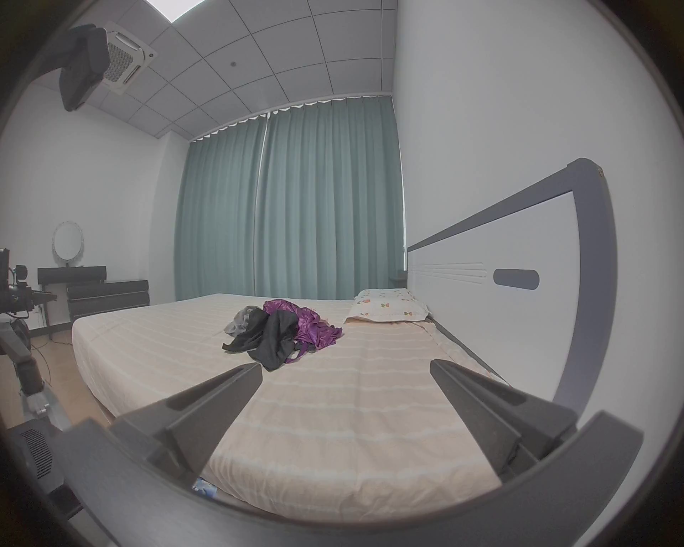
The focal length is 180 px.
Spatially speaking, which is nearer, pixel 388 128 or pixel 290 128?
pixel 388 128

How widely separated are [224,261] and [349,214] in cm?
168.7

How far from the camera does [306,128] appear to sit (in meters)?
1.915

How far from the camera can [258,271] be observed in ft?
6.788

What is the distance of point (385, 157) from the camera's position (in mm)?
1796

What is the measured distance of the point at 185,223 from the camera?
7.355 feet

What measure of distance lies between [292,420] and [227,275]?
7.631ft

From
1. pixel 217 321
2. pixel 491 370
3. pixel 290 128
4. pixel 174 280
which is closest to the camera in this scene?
pixel 491 370

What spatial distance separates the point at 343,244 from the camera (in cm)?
192.2

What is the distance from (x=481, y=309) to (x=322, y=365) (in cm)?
49.0

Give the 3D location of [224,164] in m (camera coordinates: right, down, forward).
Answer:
(-1.645, -1.541, 2.103)

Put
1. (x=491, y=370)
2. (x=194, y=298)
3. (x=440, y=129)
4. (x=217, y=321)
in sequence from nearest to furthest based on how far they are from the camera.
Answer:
(x=491, y=370)
(x=440, y=129)
(x=217, y=321)
(x=194, y=298)

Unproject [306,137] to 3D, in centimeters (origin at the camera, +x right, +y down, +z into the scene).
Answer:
(-42.2, -166.1, 192.0)

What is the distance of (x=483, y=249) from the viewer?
1.445 feet

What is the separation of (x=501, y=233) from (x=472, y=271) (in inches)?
7.01

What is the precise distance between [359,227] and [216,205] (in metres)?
1.965

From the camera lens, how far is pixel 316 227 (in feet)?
6.404

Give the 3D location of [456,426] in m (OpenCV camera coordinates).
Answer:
(0.208, 0.277, 0.241)

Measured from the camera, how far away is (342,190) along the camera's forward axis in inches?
74.59

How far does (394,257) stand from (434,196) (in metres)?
1.071

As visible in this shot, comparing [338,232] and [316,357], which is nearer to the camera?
[316,357]

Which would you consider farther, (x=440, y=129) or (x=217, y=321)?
(x=217, y=321)

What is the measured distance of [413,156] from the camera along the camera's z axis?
1.230 metres
